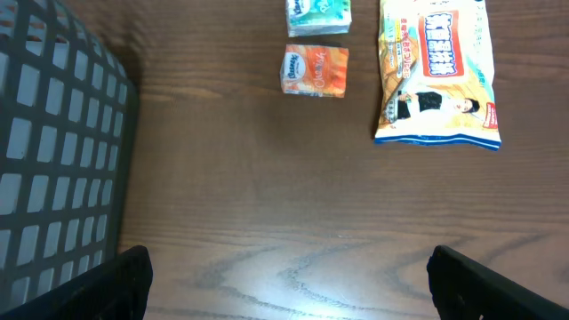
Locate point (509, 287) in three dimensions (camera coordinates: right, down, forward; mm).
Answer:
(51, 29, 66)

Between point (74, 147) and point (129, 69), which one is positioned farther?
point (129, 69)

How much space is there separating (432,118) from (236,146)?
221 mm

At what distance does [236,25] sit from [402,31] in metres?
0.201

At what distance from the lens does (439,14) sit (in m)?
0.322

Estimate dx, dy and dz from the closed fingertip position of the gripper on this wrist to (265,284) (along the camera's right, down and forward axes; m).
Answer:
(-0.024, 0.108, 0.232)

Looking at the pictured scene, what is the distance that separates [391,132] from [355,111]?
5.3 cm

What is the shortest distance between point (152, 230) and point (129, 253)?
283 mm

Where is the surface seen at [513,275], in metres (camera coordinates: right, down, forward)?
(0.250, 0.126, 0.315)

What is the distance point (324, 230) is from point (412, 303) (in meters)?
0.125

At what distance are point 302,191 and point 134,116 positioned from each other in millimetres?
219

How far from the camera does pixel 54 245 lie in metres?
0.222

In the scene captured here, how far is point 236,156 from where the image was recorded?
34.5 centimetres

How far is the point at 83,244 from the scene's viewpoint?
259 mm

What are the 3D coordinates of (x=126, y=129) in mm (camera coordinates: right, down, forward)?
(-180, -35, 323)

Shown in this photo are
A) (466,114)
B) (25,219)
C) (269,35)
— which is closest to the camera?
(25,219)

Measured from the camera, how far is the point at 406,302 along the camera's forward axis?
318mm

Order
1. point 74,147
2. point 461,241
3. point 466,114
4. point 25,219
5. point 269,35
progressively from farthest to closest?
point 269,35 → point 461,241 → point 466,114 → point 74,147 → point 25,219

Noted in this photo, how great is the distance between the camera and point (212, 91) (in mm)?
356

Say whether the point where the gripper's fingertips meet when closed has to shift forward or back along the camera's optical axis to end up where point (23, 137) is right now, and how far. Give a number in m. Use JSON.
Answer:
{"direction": "forward", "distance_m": 0.091}

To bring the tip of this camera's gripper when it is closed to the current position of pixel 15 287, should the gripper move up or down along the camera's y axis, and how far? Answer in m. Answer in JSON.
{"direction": "down", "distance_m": 0.050}

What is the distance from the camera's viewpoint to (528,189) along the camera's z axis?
1.067 feet

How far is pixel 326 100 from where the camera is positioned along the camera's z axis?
348 mm

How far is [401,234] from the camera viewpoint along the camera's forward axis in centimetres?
32.6

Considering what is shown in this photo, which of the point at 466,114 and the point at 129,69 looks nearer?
the point at 466,114

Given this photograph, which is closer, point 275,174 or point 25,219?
point 25,219

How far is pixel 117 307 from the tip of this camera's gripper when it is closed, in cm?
5.0
